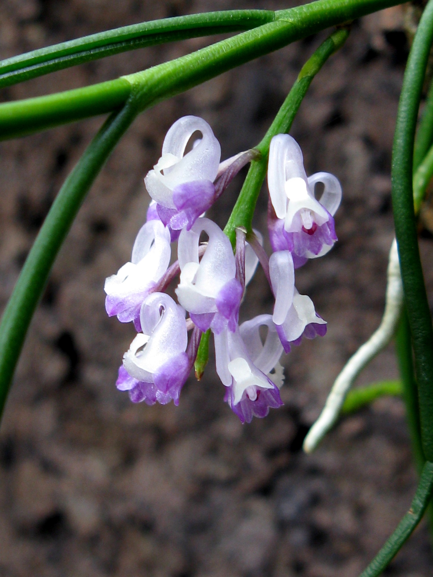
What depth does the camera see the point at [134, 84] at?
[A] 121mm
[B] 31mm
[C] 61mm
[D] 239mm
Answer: [C]
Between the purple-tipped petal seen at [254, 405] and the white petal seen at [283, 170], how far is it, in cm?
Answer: 2.0cm.
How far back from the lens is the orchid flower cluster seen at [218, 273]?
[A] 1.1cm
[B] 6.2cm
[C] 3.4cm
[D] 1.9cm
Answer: [B]
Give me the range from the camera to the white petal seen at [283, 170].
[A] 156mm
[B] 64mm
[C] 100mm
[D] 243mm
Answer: [B]
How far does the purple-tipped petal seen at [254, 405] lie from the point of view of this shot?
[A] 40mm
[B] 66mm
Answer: [B]
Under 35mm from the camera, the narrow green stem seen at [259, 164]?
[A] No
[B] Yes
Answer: [A]
